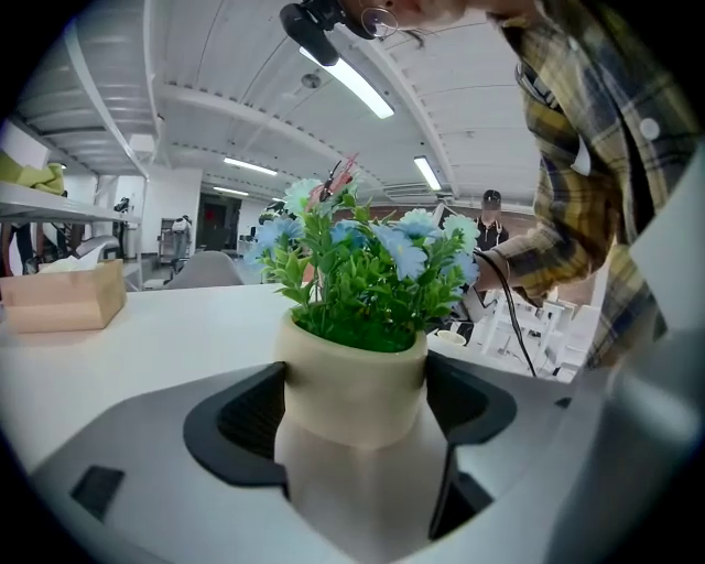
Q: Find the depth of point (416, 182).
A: 148 inches
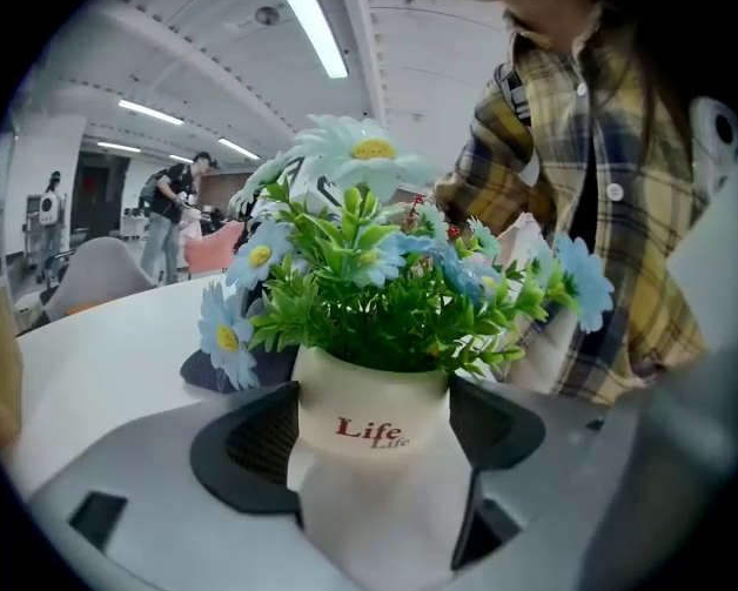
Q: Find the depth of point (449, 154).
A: 100 inches
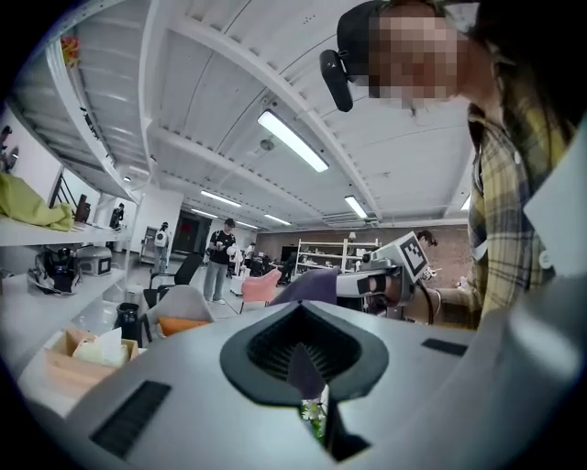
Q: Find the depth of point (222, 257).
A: 95 inches
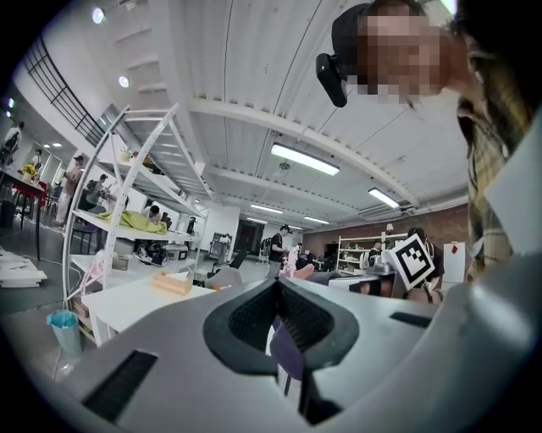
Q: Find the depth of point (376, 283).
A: 6 inches
